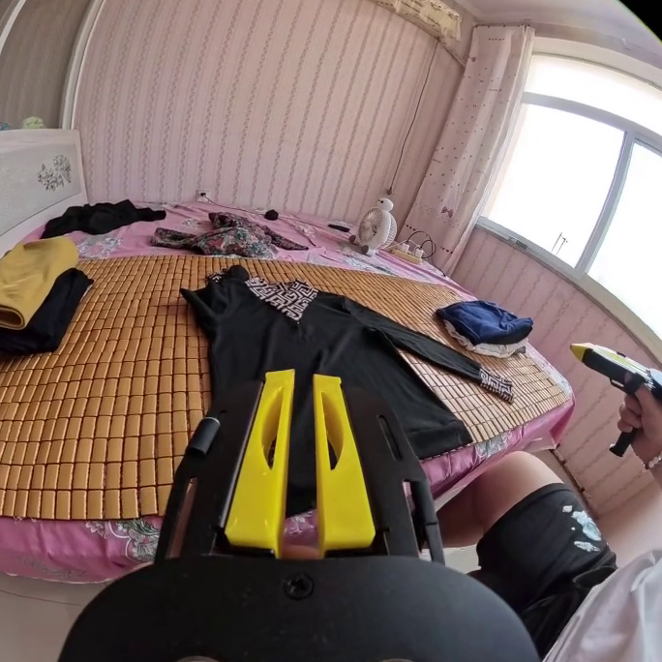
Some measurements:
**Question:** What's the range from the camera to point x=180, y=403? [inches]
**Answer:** Approximately 16.1 in.

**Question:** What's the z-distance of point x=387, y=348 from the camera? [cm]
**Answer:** Approximately 73.0 cm.

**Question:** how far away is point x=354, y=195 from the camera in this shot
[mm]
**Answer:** Approximately 2359 mm.

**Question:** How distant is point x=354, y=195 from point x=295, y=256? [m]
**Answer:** Approximately 1.500 m.

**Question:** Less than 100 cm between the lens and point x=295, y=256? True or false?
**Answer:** False.

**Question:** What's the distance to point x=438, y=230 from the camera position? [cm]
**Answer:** Approximately 233.6 cm.

